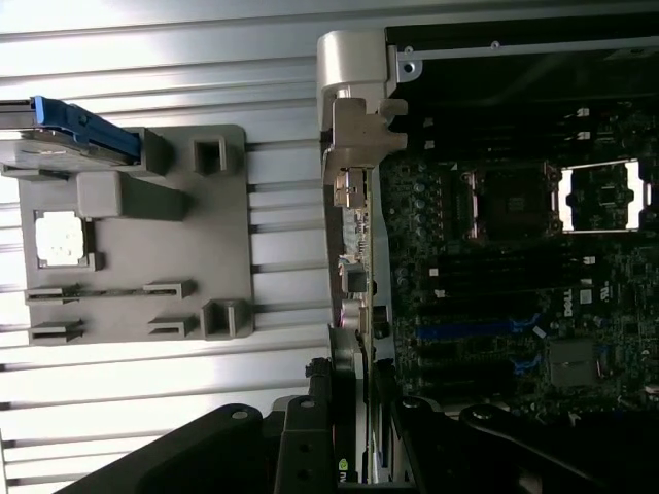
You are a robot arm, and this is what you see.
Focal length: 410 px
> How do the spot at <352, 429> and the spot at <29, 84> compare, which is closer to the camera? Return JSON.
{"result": "spot at <352, 429>"}
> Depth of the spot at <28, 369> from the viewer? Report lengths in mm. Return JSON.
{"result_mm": 409}
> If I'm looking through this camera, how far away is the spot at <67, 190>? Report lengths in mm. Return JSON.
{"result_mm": 387}
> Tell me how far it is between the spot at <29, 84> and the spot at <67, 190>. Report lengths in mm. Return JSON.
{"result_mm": 112}
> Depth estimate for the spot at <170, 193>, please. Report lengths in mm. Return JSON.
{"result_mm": 361}
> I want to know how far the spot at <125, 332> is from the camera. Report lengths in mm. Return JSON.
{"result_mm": 398}
